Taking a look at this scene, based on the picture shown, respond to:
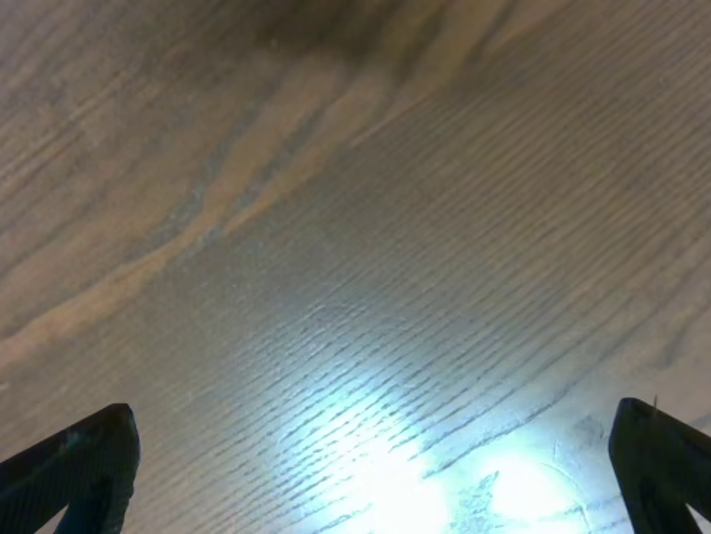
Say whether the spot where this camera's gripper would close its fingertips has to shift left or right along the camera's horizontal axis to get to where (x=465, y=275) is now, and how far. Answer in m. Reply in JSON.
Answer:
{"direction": "right", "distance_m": 0.052}

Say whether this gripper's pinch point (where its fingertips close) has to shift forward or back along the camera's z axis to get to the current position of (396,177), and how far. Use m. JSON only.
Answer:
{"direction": "forward", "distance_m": 0.136}

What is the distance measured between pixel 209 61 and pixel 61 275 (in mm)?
130

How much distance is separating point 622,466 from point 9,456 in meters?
0.30

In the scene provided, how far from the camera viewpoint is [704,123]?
22.0 centimetres

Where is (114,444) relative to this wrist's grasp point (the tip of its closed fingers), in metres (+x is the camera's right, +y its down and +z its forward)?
(-0.047, -0.002, -0.006)

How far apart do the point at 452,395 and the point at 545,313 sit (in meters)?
0.06

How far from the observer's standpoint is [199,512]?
26.2cm

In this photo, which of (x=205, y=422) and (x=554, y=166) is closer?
(x=554, y=166)

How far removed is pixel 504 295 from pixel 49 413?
245 mm

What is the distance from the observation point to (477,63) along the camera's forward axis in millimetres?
221

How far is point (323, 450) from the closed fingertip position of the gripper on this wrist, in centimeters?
17.1

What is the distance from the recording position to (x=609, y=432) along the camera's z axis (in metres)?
0.24

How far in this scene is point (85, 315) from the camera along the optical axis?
0.25 metres

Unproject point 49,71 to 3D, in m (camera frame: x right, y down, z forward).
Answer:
(-0.146, -0.093, 0.231)

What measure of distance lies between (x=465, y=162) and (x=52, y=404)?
24.7 cm

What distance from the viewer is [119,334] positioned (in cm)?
24.9

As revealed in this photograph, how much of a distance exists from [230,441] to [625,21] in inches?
11.13

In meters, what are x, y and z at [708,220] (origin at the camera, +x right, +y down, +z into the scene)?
(0.172, -0.023, 0.226)

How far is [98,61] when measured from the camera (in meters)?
0.23

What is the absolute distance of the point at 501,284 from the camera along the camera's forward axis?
23.6 centimetres

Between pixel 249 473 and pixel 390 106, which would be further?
pixel 249 473

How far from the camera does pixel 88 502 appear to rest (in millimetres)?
84

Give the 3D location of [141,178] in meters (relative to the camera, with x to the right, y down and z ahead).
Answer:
(-0.104, -0.043, 0.237)
